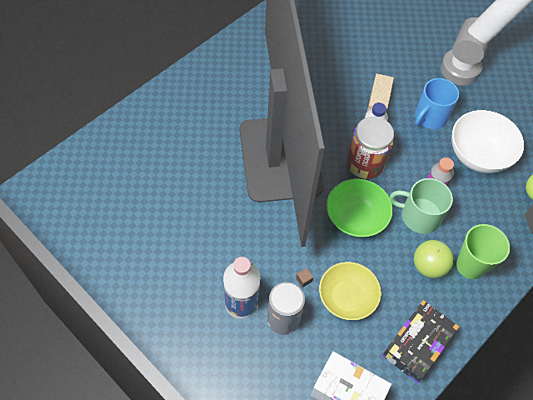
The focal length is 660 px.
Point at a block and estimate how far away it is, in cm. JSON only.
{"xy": [304, 277], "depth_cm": 135.0}
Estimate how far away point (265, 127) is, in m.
1.546
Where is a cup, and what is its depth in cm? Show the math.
Pixel: (484, 249)
Edge pixels: (457, 266), (502, 233)
Size in the image = √((502 - 457)² + (266 - 233)²) = 56 px
Actual size ≈ 11.4 cm
Depth = focal length · actual size / size in the image = 660 · 11.4 / 56 = 134.4 cm
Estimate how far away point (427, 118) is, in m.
1.548
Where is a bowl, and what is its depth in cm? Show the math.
Pixel: (486, 142)
Edge pixels: (452, 141), (523, 141)
Size in the image = 523 - 452 = 71 px
Actual size ≈ 15.3 cm
Depth = focal length · actual size / size in the image = 660 · 15.3 / 71 = 142.2 cm
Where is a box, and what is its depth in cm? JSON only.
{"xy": [381, 90], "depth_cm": 156.4}
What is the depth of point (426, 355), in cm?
126.0
